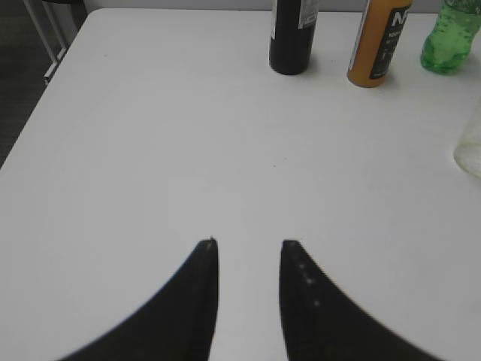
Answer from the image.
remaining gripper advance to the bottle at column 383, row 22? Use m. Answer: about 0.390 m
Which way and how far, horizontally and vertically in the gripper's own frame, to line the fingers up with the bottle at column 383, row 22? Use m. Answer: right 0.168 m / up 0.082 m
